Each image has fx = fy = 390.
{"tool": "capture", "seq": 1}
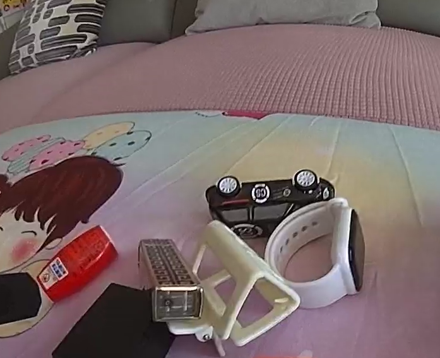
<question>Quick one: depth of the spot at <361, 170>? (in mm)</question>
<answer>264</answer>
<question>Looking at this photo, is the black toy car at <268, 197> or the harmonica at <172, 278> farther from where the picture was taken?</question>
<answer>black toy car</answer>
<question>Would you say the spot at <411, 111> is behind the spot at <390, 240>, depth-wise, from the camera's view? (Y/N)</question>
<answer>Y</answer>
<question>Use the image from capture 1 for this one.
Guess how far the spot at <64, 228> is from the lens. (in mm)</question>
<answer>275</answer>
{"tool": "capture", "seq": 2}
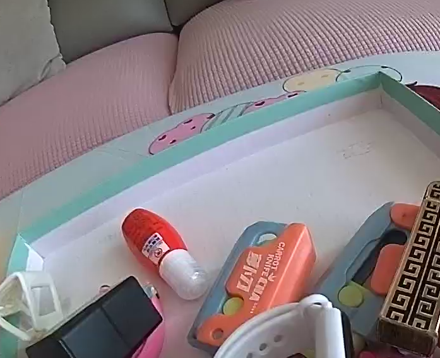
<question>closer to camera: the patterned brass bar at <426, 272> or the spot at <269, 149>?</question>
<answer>patterned brass bar at <426, 272></answer>
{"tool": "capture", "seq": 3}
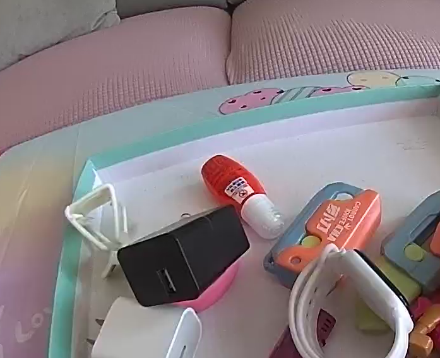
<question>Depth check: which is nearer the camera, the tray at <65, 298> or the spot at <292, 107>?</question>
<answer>tray at <65, 298></answer>
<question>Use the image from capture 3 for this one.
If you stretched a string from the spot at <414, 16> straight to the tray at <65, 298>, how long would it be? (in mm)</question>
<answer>624</answer>
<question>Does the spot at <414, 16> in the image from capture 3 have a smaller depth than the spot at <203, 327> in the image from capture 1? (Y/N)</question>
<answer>N</answer>
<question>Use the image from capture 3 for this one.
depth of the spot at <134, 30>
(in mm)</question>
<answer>731</answer>
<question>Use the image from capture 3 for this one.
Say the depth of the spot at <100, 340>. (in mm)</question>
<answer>171</answer>
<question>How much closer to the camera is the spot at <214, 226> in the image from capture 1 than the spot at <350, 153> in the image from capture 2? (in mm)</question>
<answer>63</answer>
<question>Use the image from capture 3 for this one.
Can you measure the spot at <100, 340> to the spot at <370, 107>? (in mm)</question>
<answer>254</answer>
